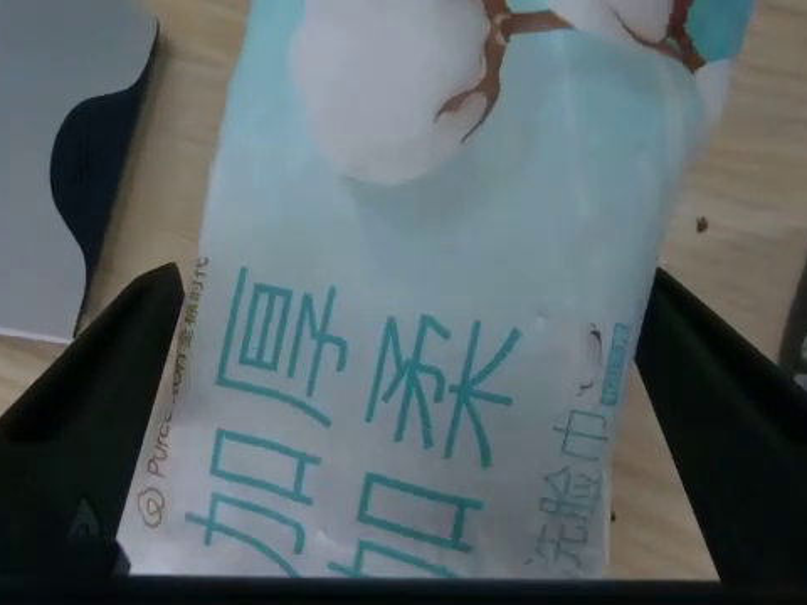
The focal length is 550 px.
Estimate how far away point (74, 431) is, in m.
0.08
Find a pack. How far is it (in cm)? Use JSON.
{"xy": [411, 503], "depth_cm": 10.0}
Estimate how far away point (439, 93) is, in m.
0.10
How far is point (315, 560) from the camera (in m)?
0.10
